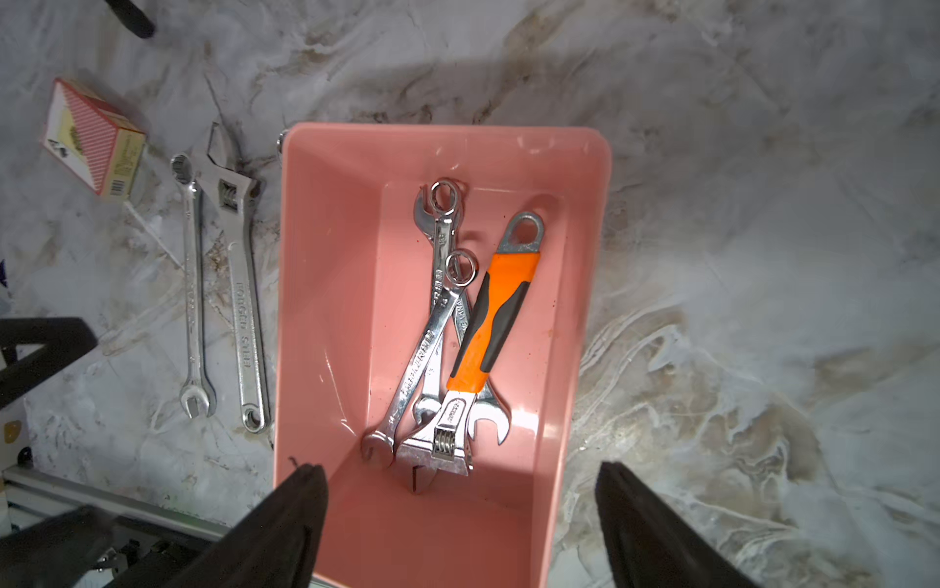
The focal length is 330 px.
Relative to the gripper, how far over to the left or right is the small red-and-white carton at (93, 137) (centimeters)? left 33.6 centimeters
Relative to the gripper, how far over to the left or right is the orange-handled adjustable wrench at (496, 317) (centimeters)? right 1.9 centimeters
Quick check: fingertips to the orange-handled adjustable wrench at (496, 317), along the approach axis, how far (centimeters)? 11.6 centimeters
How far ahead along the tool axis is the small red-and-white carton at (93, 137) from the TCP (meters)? 0.258 meters
